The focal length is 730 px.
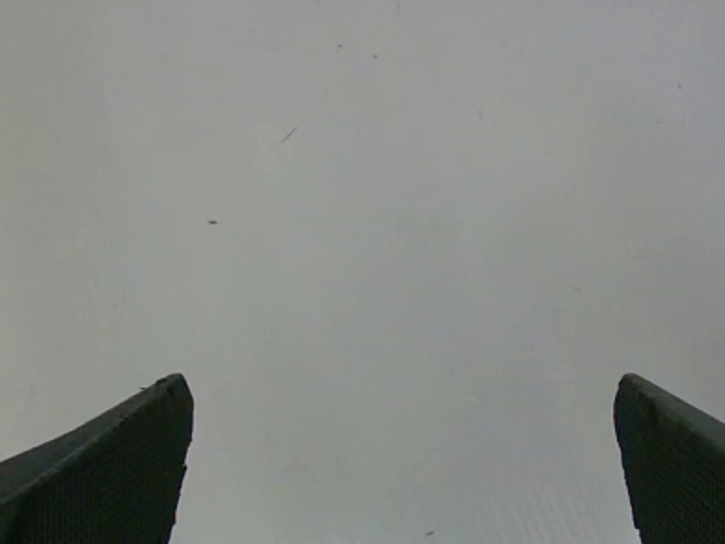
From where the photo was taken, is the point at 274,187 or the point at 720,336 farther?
the point at 274,187

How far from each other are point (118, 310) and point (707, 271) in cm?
31.3

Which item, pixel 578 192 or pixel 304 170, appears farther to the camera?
pixel 304 170

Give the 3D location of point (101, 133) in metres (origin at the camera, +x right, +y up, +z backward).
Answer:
(-0.161, 0.086, -0.464)

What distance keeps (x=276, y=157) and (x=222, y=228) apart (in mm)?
51

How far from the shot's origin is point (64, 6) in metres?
0.508

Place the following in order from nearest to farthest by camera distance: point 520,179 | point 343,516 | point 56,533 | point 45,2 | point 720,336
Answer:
1. point 56,533
2. point 720,336
3. point 343,516
4. point 520,179
5. point 45,2

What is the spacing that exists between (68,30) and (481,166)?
0.302 meters

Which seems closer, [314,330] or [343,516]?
[343,516]

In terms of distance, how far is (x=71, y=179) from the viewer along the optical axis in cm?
45.8

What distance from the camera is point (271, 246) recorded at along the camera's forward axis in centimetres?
40.4

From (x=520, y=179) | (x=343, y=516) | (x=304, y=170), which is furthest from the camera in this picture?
(x=304, y=170)

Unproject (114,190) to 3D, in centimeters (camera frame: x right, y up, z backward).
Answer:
(-14.8, 4.8, -44.7)

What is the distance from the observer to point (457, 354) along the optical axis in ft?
1.168

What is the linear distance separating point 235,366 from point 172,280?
0.216 feet

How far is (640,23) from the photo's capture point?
15.22 inches

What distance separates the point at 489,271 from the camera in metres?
0.365

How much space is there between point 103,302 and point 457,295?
0.203m

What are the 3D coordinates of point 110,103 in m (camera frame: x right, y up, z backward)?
(-0.157, 0.106, -0.470)

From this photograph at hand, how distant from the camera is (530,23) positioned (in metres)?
0.405

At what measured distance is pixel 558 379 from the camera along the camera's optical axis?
0.339 meters

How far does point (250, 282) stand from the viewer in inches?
15.77

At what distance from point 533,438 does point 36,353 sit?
28.3 centimetres
